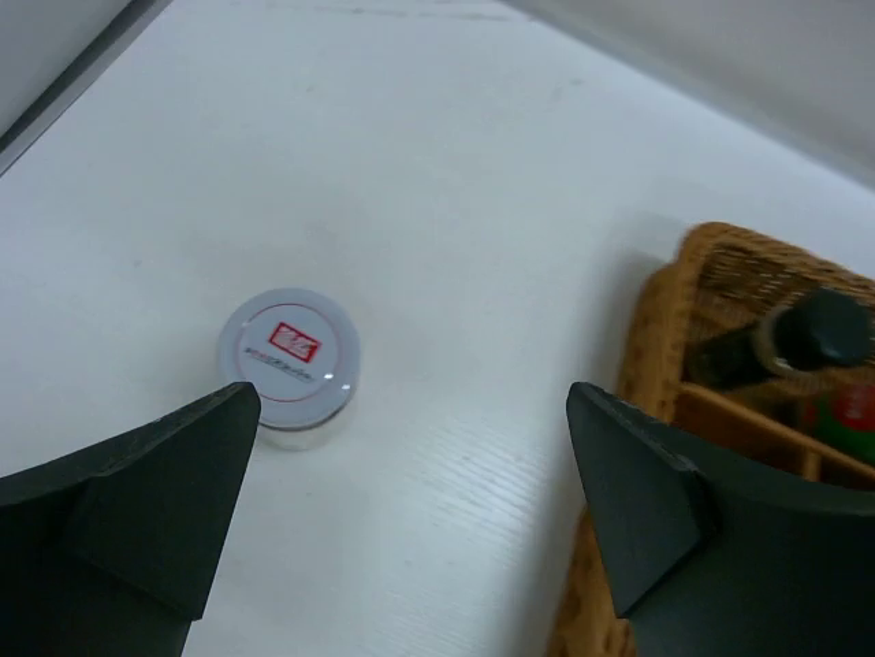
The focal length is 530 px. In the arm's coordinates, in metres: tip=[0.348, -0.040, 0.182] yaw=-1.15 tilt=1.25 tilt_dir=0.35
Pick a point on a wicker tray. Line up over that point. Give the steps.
Wicker tray: at (730, 274)
Where the gripper would land: (358, 468)
Error right in the picture ≈ 0.248 m
Error up in the picture ≈ 0.132 m
Picture right, in the arm's axes = (cos(yaw), sin(yaw)) = (cos(-1.15), sin(-1.15)) = (0.408, -0.913)
Picture up, in the arm's axes = (-sin(yaw), cos(yaw)) = (0.913, 0.408)
Move = error right * picture right + error up * picture up = 0.248 * (0.408, -0.913) + 0.132 * (0.913, 0.408) = (0.222, -0.173) m
Goal = tip + move = (0.348, -0.040) + (0.222, -0.173) = (0.570, -0.213) m
Length of the move = sqrt(0.222^2 + (-0.173)^2) = 0.281 m
Lined up to begin with (within 0.02 m)? 0.281 >= 0.02, so no
